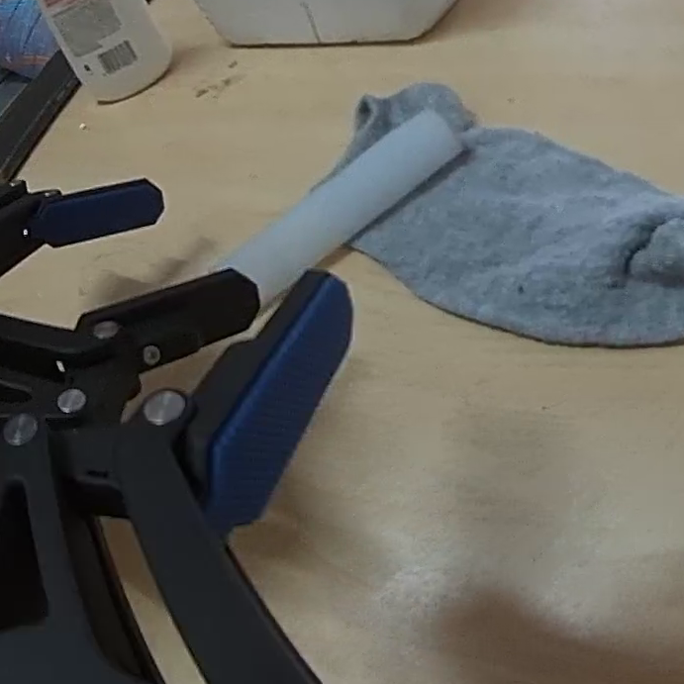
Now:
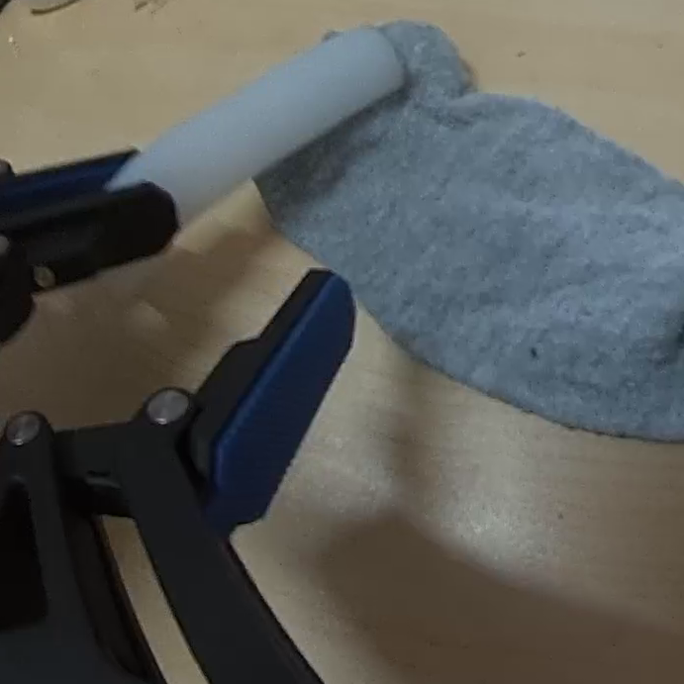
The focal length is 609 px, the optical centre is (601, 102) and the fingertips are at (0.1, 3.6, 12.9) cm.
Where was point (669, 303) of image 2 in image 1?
[613, 240]
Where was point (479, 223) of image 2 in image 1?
[482, 211]
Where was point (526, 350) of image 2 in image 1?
[515, 289]
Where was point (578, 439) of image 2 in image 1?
[557, 351]
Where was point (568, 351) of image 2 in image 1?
[545, 285]
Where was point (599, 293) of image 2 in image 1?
[567, 244]
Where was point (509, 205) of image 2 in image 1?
[503, 198]
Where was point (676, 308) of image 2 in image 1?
[618, 243]
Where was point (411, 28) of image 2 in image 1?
[425, 87]
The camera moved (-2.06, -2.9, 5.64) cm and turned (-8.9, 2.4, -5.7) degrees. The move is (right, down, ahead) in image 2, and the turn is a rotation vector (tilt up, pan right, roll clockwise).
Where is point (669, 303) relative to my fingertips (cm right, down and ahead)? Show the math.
In image 1: (613, 240)
Lens distortion: small
Corrected for the turn = (613, 240) rotated by (8.9, -2.4, 5.7) degrees = (579, 143)
Parallax in y = 143 - 303 = -160 px
Pixels from centre = 143 - 102 = 41 px
Depth = (focal length * move down - pixels from centre * move ahead) / parallax = (609 * (-2.9) - 41 * 5.64) / (-160) = (-1766.1 - 231.24) / (-160) = -1997.34 / (-160) = 12.5 cm
Right of the camera ~ 1.5 cm
Down from the camera ~ 4.3 cm
From the fingertips = (right, down, depth) - fingertips = (1.5, 4.3, 12.5) - (0.1, 3.6, 12.9) = (1.4, 0.7, -0.4) cm
Between the fingers? yes
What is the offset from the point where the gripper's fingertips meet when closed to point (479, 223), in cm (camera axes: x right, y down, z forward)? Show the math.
In image 1: (482, 211)
Lens distortion: small
Corrected for the turn = (482, 211) rotated by (8.9, -2.4, 5.7) degrees = (452, 102)
Parallax in y = 102 - 223 = -121 px
Pixels from centre = 102 - 102 = 0 px
Depth = (focal length * move down - pixels from centre * move ahead) / parallax = (609 * (-2.9) - 0 * 5.64) / (-121) = (-1766.1 - 0) / (-121) = -1766.1 / (-121) = 14.6 cm
Right of the camera = (x - centre x) * depth / focal length = (479 - 601) * 14.6 / 609 = -2.9 cm
Down from the camera = (y - centre y) * depth / focal length = (223 - 102) * 14.6 / 609 = 2.9 cm
From the fingertips = (right, down, depth) - fingertips = (-2.9, 2.9, 14.6) - (0.1, 3.6, 12.9) = (-3.0, -0.7, 1.7) cm
Between the fingers? no
